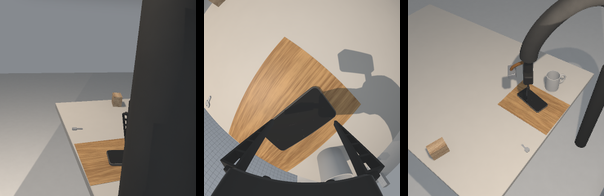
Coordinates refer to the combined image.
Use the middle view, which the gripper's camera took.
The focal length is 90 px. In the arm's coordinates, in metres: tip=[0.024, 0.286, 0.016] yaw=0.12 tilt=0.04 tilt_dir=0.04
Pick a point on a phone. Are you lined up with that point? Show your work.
Phone: pixel (300, 119)
Going straight down, the gripper lands at: (303, 114)
Offset right in the picture ≈ -0.005 m
Offset up in the picture ≈ -0.010 m
Picture right, in the arm's axes = (cos(yaw), sin(yaw)) = (cos(0.12), sin(0.12)) = (0.993, 0.120)
Picture up, in the arm's axes = (-sin(yaw), cos(yaw)) = (-0.120, 0.993)
Move = offset right · picture right + offset up · picture up = -0.005 · (0.993, 0.120) + (-0.010) · (-0.120, 0.993) = (-0.004, -0.011) m
New position = tip + move = (0.024, 0.286) + (-0.004, -0.011) = (0.020, 0.275) m
Distance to move = √((-0.004)² + (-0.011)²) = 0.012 m
Lined up (within 0.02 m)? 0.012 < 0.02, so yes
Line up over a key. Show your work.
Key: pixel (207, 102)
Going straight down, the gripper lands at: (303, 114)
Offset right in the picture ≈ -0.274 m
Offset up in the picture ≈ 0.017 m
Picture right, in the arm's axes = (cos(yaw), sin(yaw)) = (cos(0.12), sin(0.12)) = (0.993, 0.120)
Picture up, in the arm's axes = (-sin(yaw), cos(yaw)) = (-0.120, 0.993)
Move = offset right · picture right + offset up · picture up = -0.274 · (0.993, 0.120) + 0.017 · (-0.120, 0.993) = (-0.274, -0.016) m
New position = tip + move = (0.024, 0.286) + (-0.274, -0.016) = (-0.250, 0.270) m
Distance to move = √((-0.274)² + (-0.016)²) = 0.274 m
Lined up before moving (within 0.02 m)? 0.274 ≥ 0.02, so no
